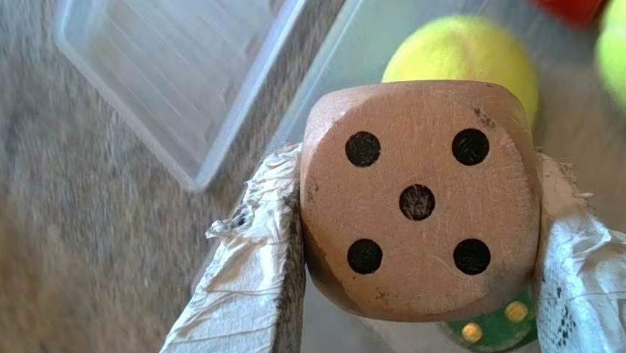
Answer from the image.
When you look at this photo, can you tell me which of the two, the point at (116, 110) or the point at (422, 50), is positioned farther away from the camera that took it? Use a full sentence. Measured from the camera, the farther of the point at (116, 110) and the point at (422, 50) is the point at (116, 110).
Distance from the point at (415, 342) to the point at (170, 195)? Use a full sentence. The actual distance between the point at (170, 195) and the point at (415, 342) is close to 9.2 inches.
What's the range from the camera to the point at (170, 195)? Tell me briefly. The depth at the point at (170, 195) is 16.1 inches.
Quick one: depth of the point at (190, 52)? Use a full sentence. The camera is separated from the point at (190, 52) by 14.7 inches.
For this image, is the point at (81, 258) less than 10 inches away from the camera? Nope.
